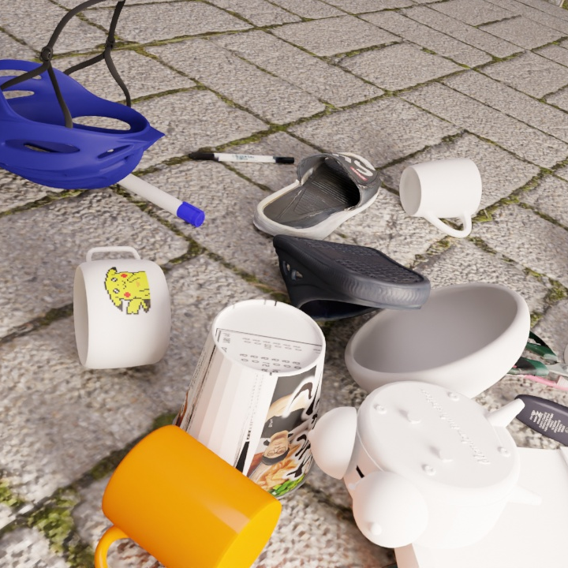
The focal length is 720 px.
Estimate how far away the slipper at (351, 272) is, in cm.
74.1
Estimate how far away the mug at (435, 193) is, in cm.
99.0
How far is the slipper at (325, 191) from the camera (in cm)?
95.0
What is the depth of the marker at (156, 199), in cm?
86.5
